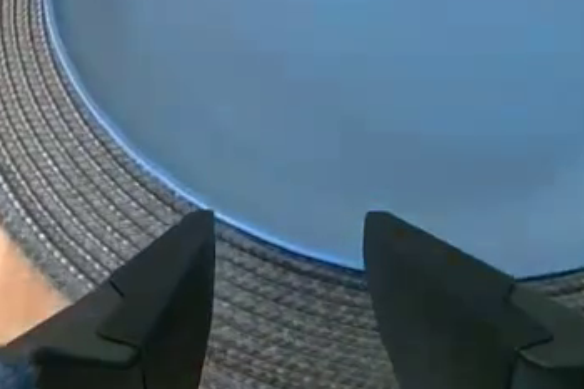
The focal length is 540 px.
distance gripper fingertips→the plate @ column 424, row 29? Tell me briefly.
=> Roughly 0.14m.
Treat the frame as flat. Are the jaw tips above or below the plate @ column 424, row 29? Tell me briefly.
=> The jaw tips appear below the plate @ column 424, row 29 in the frame.
